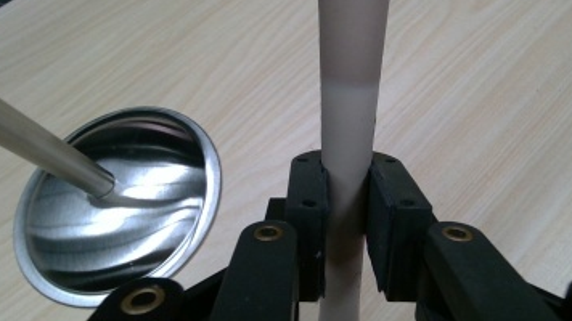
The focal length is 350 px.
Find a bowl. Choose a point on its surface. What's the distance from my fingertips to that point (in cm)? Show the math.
Where the fingertips would meet: at (350, 187), depth ≈ 11.2 cm
Bowl: at (138, 221), depth ≈ 23.1 cm
Forward = object depth - fingertip depth = 23.1 - 11.2 = 11.9 cm
Right of the fingertips ≈ -13.0 cm
Down from the fingertips ≈ 2.5 cm
Straight-line distance = sqrt(forward^2 + right^2 + down^2) = sqrt(11.9^2 + (-13.0)^2 + 2.5^2) = 17.8 cm
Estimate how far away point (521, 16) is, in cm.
27.7
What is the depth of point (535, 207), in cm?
21.4
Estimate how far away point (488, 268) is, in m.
0.064
